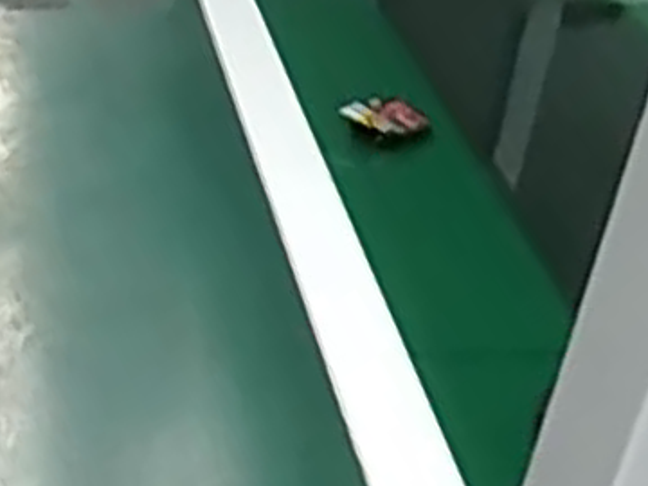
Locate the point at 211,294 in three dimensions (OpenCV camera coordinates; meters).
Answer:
(-0.055, 0.025, 0.600)

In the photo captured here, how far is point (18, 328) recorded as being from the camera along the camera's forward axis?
1.873ft

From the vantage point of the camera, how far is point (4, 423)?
51.1 centimetres

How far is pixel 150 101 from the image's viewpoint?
0.76 meters

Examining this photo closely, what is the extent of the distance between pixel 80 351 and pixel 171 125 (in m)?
0.20

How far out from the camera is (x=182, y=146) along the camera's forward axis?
2.328 feet

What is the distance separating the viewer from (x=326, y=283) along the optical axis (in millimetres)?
999

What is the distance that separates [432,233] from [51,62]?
0.892ft

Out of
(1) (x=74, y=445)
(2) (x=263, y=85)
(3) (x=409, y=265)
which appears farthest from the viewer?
(2) (x=263, y=85)

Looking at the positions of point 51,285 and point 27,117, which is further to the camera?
point 27,117

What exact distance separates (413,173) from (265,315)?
0.649 feet

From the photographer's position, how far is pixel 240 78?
924mm

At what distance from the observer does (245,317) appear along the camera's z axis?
0.58m

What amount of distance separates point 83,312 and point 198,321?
2.29 inches

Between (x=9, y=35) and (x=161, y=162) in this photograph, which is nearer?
(x=161, y=162)

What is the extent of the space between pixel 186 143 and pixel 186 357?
0.599 feet

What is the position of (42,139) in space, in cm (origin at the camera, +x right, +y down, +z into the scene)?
(-16.5, -6.0, 71.3)

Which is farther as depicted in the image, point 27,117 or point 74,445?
point 27,117

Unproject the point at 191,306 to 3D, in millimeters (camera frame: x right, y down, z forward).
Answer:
(-64, 31, 596)

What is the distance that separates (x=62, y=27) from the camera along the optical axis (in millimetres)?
824

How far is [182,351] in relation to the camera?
570 mm

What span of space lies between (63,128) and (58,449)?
0.27 m

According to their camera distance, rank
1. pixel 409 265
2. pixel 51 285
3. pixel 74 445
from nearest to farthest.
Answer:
pixel 74 445 < pixel 51 285 < pixel 409 265
